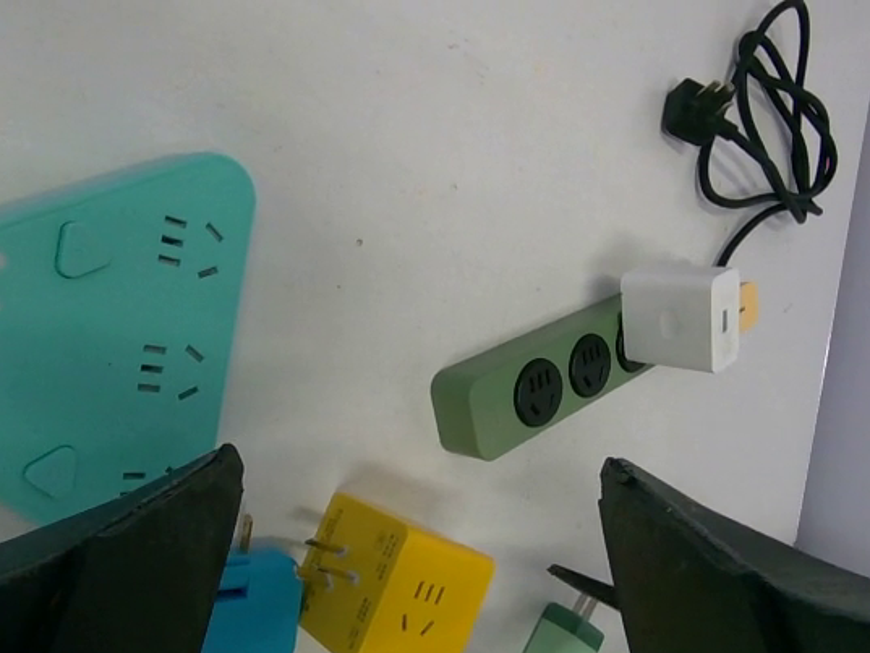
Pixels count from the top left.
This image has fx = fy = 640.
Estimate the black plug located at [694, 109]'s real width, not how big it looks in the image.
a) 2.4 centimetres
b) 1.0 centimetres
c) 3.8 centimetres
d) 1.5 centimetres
c
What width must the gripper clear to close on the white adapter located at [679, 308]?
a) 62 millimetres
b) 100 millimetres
a
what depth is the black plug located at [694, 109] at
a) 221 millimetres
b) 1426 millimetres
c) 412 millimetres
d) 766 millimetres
c
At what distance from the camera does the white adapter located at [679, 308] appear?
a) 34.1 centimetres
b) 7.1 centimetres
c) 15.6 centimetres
a
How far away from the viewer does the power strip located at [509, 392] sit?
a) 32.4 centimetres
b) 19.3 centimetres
a
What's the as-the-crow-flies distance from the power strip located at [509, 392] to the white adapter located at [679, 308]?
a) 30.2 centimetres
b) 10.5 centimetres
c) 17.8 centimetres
b
